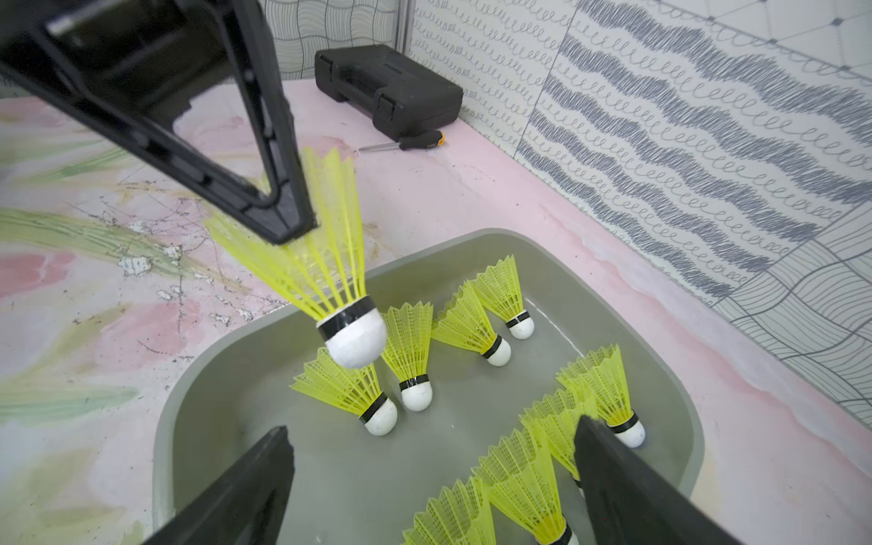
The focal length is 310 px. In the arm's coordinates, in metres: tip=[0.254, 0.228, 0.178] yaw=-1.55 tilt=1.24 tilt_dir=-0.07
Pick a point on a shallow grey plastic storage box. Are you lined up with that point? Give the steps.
Shallow grey plastic storage box: at (364, 479)
Going straight down, the gripper lands at: (376, 517)
Error right in the picture ≈ -0.012 m
Error up in the picture ≈ 0.020 m
Picture right, in the arm's axes = (cos(yaw), sin(yaw)) = (cos(-1.55), sin(-1.55)) = (0.021, -1.000)
Picture up, in the arm's axes = (-sin(yaw), cos(yaw)) = (1.000, 0.021)
Move = error right · picture right + error up · picture up = -0.012 · (0.021, -1.000) + 0.020 · (1.000, 0.021) = (0.020, 0.012) m
New position = tip + move = (0.254, 0.228) + (0.020, 0.012) = (0.274, 0.240) m
Distance to move = √(0.020² + 0.012²) = 0.023 m
Lined up (within 0.02 m)? 0.023 ≥ 0.02, so no
